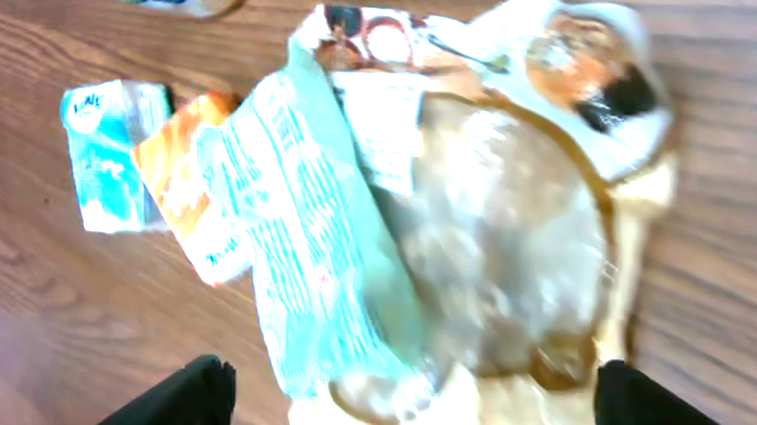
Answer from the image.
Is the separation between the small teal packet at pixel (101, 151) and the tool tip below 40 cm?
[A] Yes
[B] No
[A]
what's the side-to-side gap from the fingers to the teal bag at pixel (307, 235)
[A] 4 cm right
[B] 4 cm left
[B]
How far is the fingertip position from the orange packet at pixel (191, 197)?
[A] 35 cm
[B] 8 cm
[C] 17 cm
[C]
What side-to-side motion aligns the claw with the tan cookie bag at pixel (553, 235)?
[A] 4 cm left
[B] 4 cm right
[B]
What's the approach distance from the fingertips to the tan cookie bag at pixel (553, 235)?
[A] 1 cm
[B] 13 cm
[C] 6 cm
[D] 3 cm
[C]
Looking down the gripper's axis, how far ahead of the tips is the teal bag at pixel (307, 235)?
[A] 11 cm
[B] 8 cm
[B]
